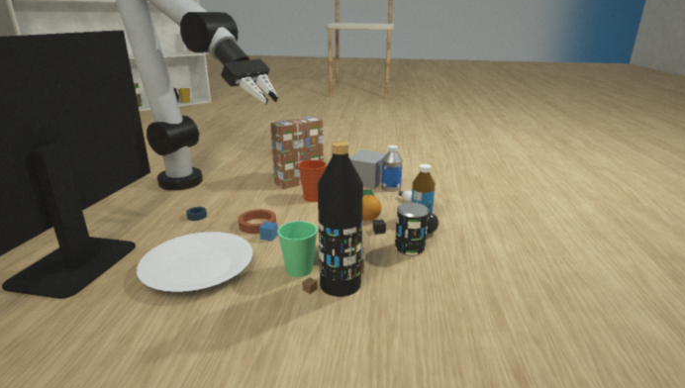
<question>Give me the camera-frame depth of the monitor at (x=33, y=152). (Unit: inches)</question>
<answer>approx. 32.5 inches</answer>
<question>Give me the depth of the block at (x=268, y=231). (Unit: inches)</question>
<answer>approx. 41.4 inches</answer>
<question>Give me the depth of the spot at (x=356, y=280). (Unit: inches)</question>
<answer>approx. 33.8 inches</answer>
